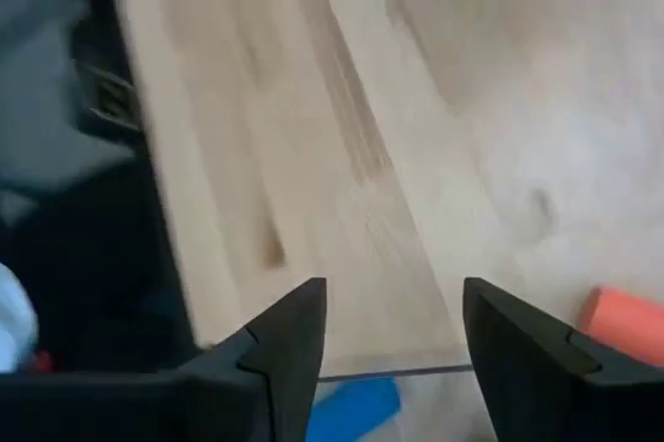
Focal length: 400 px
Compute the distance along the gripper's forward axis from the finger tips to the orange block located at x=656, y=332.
about 6.6 cm

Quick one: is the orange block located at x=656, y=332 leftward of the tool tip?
no

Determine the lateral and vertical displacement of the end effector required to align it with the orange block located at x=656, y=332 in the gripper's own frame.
right 13.4 cm; down 6.1 cm

